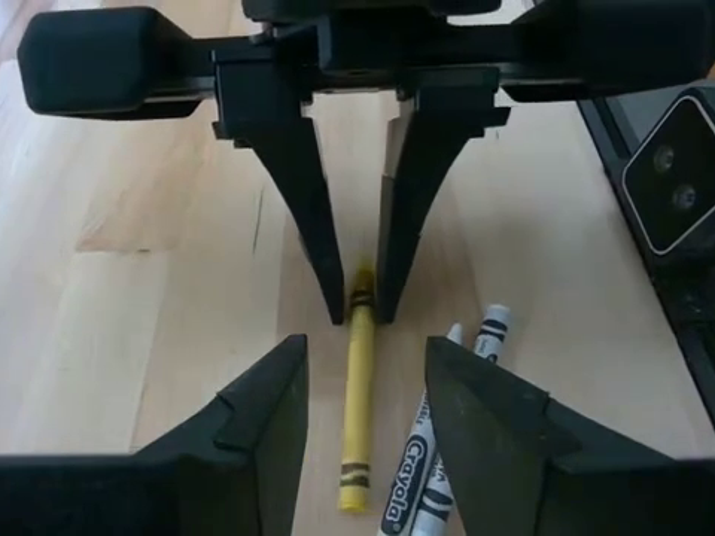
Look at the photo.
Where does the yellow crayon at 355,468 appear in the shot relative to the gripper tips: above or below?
The yellow crayon at 355,468 appears below the gripper tips in the shot.
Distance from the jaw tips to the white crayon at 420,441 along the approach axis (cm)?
I'd say 2.3 centimeters.
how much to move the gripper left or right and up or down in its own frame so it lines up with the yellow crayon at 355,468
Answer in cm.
It's 0.1 centimeters left and 4.8 centimeters down.
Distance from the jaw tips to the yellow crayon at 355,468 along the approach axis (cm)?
I'd say 1.7 centimeters.
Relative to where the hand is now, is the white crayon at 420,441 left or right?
For the white crayon at 420,441, it's right.
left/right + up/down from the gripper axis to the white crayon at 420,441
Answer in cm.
Move the gripper 1.9 centimeters right and 4.2 centimeters down.
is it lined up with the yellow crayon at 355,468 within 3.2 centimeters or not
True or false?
false
